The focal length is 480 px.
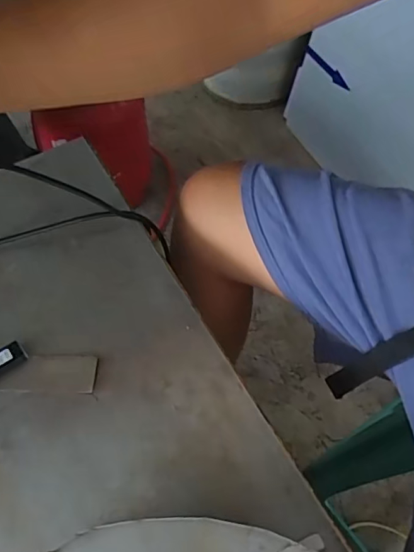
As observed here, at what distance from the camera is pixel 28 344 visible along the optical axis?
464 mm

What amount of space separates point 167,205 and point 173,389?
1.157 metres

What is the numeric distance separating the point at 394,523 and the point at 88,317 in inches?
36.57

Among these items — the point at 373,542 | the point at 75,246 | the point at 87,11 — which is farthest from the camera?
the point at 373,542

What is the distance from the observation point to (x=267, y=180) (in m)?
0.535

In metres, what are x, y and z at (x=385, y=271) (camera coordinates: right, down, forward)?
(0.168, -0.003, 0.468)

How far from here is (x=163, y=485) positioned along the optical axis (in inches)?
15.72

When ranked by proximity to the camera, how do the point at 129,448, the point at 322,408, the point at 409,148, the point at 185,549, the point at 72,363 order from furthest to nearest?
the point at 409,148 → the point at 322,408 → the point at 72,363 → the point at 129,448 → the point at 185,549

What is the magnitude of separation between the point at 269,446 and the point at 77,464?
168 mm

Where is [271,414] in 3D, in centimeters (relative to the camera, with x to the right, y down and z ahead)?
(16.0, 34.6, 120.1)

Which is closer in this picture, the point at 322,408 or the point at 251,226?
the point at 251,226

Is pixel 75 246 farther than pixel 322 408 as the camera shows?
No

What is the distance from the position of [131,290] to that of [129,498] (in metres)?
0.204

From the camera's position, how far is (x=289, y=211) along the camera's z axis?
20.74 inches

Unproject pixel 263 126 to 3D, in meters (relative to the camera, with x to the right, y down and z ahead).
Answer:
(0.202, -0.543, 1.818)

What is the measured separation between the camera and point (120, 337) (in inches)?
18.71

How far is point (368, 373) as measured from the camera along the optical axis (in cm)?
49.5

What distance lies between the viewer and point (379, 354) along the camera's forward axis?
47.7cm

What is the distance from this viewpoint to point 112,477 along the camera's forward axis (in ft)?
1.316

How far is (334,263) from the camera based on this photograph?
491 mm

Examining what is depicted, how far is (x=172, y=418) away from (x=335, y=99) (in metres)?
1.295

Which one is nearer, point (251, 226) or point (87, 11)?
point (87, 11)

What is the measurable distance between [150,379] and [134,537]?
13.7 cm
